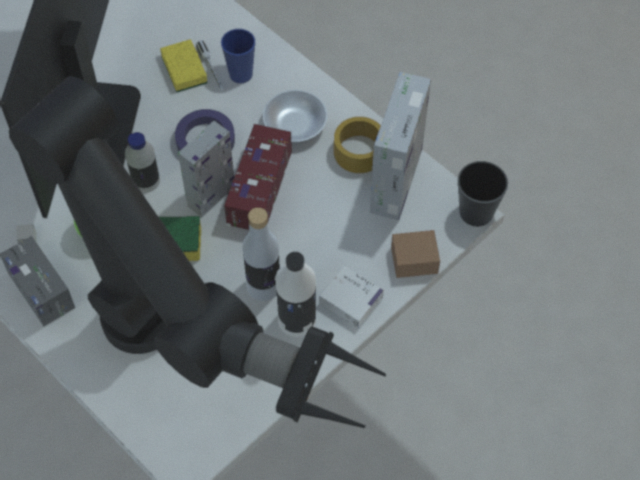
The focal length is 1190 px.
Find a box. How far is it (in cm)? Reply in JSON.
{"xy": [258, 174], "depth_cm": 212.9}
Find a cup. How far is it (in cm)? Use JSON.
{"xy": [239, 54], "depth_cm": 223.2}
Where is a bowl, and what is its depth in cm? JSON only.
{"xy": [296, 114], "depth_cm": 227.6}
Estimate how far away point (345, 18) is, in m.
3.42
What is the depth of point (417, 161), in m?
2.20
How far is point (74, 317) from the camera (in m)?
2.06
